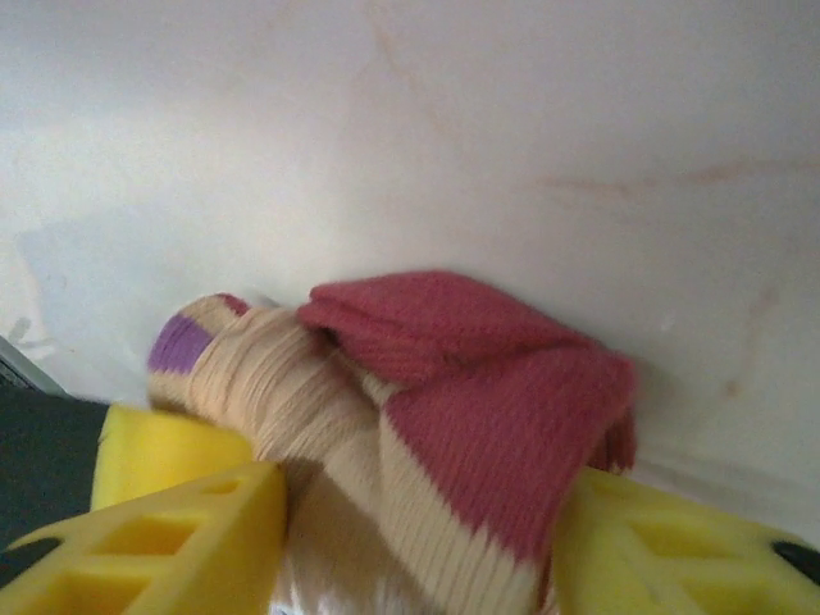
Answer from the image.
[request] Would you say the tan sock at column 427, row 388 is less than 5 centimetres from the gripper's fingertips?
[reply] Yep.
